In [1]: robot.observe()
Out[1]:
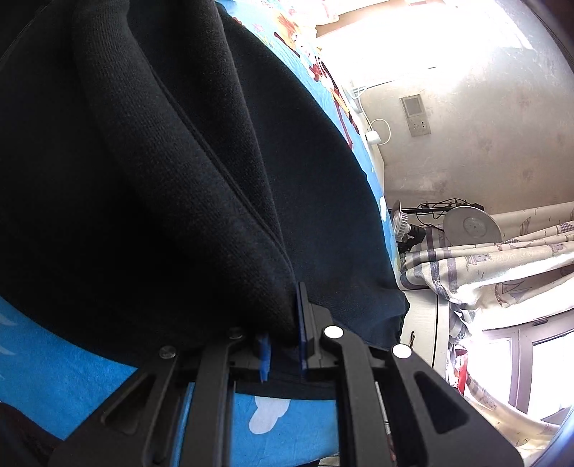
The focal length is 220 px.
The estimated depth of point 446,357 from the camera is 0.402 m.
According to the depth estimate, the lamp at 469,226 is 0.668 m from the camera.
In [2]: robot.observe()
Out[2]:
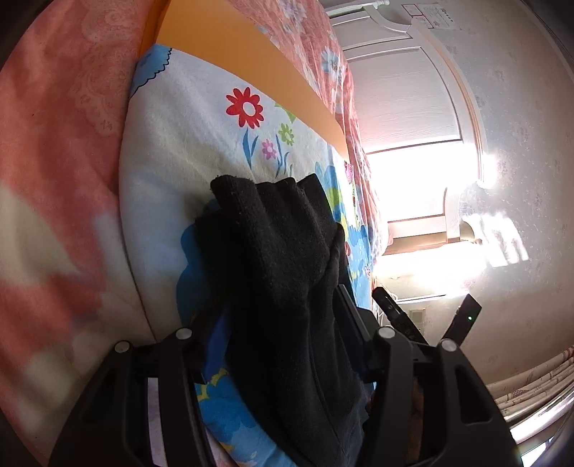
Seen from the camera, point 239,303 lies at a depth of 0.106 m.
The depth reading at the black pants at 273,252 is 0.109 m.
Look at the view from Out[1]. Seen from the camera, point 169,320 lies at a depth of 0.094 m.
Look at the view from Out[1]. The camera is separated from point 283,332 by 0.088 m.
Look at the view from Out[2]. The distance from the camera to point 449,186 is 0.756 m.
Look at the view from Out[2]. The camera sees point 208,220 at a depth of 0.104 m.
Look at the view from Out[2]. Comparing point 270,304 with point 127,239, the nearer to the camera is point 127,239.
